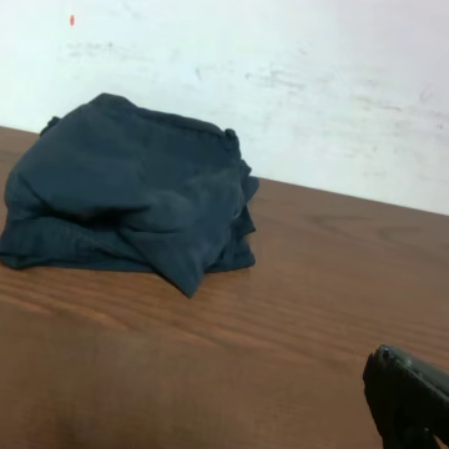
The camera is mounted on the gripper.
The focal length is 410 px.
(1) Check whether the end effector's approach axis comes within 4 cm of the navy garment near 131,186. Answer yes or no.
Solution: No.
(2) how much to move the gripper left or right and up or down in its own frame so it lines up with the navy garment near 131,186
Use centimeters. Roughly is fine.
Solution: left by 4, down by 6
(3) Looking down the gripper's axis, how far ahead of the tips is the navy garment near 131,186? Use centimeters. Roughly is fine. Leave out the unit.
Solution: 27
